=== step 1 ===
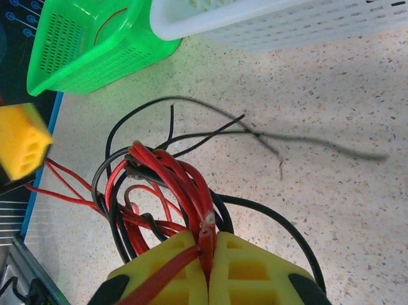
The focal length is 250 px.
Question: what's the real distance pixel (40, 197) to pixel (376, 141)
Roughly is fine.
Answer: 658 mm

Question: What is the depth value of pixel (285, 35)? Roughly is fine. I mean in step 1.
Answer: 200 mm

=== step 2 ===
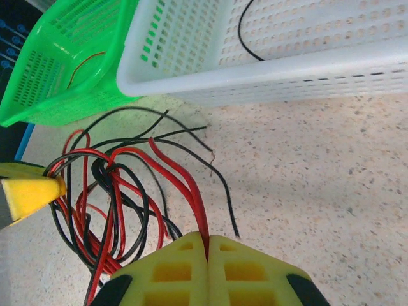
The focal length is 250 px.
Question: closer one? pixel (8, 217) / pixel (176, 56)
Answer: Pixel (8, 217)

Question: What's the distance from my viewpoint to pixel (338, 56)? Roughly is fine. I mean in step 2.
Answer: 127 mm

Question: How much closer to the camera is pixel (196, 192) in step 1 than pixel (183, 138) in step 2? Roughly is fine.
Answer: 229 mm

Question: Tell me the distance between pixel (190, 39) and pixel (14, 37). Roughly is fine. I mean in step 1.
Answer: 531 mm

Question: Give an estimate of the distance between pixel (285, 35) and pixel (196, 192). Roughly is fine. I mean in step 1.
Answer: 170 mm

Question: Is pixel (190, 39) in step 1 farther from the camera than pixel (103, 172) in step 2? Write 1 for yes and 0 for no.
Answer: 1

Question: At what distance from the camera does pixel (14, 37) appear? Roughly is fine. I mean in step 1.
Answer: 600 mm

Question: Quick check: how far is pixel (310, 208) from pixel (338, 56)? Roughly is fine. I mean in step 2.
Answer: 128 mm

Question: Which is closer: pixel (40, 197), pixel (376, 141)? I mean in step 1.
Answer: Pixel (376, 141)

